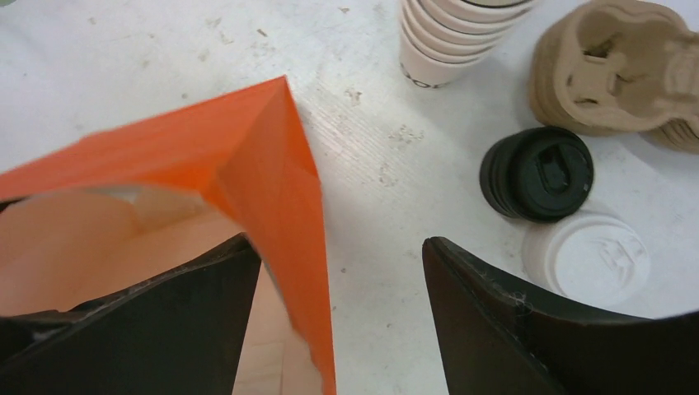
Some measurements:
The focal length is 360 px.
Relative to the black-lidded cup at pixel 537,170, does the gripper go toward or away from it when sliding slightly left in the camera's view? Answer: away from
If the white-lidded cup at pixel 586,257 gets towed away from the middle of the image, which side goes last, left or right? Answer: left
